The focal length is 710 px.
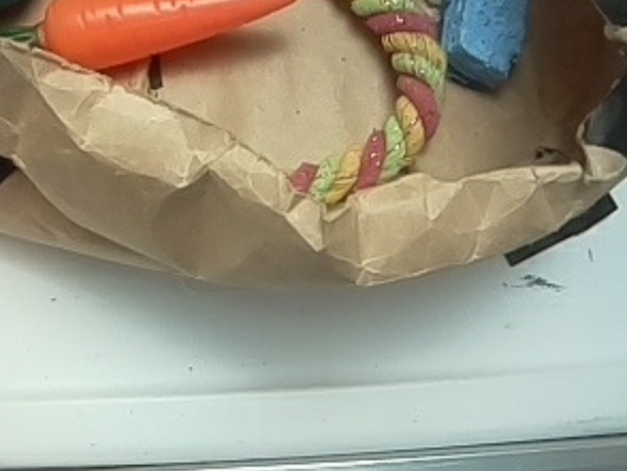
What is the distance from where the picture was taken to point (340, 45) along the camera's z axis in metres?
0.298

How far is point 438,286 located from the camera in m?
0.309

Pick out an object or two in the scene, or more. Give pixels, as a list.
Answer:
- paper bowl (163,190)
- carrot (163,20)

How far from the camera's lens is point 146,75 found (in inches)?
10.90

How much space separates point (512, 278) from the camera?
1.035 ft
